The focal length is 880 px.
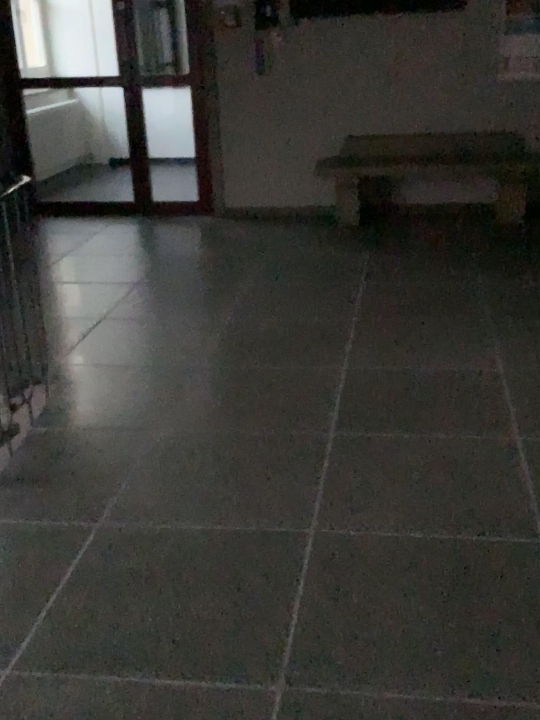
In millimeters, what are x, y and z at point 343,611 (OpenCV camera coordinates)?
(194, 665, 2330)

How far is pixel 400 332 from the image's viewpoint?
4290mm

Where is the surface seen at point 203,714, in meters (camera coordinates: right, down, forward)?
(-0.15, 0.81, 2.02)

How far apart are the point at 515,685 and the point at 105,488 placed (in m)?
1.53

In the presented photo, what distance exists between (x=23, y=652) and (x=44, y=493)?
829 millimetres

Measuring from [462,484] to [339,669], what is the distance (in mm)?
963

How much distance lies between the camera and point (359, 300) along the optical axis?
4808mm

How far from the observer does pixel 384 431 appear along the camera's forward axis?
3310 mm

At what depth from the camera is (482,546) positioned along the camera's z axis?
257cm

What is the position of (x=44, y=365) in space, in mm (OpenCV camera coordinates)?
(-1053, 26, 4113)

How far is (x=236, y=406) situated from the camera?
3.60m

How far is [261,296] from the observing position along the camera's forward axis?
495cm

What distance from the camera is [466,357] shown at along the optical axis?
3944 mm

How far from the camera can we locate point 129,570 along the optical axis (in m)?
2.56

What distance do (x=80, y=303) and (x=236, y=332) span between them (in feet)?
3.54

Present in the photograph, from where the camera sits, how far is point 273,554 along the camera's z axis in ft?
8.53
